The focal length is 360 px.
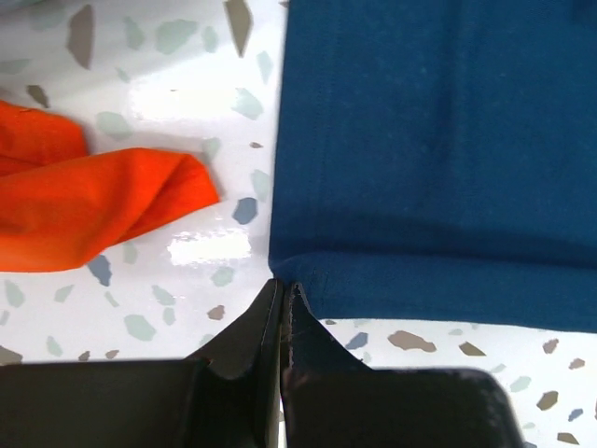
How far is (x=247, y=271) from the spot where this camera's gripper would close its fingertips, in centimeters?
6.1

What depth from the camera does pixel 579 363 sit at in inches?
9.06

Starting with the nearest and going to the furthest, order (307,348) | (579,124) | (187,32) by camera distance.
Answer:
(307,348) < (187,32) < (579,124)

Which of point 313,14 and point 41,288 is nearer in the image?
point 313,14

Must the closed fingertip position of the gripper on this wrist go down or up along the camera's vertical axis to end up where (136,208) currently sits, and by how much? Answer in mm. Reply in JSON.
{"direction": "up", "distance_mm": 33}

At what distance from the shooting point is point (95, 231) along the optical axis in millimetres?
150

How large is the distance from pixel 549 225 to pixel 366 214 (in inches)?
4.32

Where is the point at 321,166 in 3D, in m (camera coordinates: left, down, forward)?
(-0.009, -0.033, 0.197)

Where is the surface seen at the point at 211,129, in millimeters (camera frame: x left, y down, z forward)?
(47, -49, 182)

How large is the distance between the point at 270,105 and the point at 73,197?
0.097m

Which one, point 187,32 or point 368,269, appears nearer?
point 187,32

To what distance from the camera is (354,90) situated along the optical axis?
18.8cm

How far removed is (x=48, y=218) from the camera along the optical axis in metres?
0.138

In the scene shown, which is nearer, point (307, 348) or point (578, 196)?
point (307, 348)

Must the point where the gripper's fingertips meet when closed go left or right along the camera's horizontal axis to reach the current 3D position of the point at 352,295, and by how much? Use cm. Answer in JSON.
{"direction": "right", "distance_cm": 3.6}

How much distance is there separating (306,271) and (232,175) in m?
0.067

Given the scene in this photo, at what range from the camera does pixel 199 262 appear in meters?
0.202

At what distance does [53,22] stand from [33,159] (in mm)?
64

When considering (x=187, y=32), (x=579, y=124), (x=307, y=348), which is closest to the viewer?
(x=307, y=348)

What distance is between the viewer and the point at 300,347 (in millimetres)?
81

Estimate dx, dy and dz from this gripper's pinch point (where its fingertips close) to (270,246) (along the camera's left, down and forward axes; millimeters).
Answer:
(10, -13, 53)

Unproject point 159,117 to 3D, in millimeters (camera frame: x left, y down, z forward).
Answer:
(72, -55, 180)

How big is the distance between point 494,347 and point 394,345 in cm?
6.4

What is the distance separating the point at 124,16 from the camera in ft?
0.548

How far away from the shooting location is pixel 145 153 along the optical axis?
0.549 ft

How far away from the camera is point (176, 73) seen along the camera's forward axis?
175mm

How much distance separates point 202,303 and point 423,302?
5.15 inches
